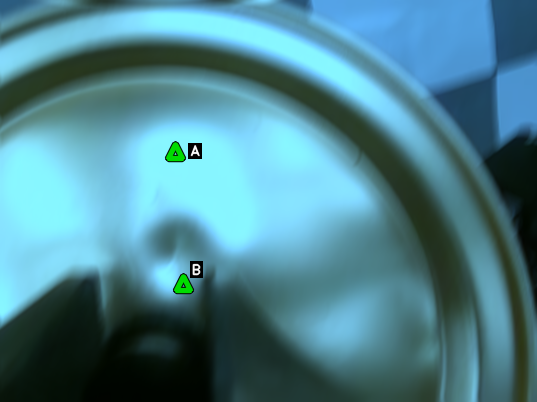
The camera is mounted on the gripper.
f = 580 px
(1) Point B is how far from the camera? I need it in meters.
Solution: 0.145 m
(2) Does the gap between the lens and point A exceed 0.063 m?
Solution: Yes
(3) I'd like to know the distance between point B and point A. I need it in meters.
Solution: 0.034 m
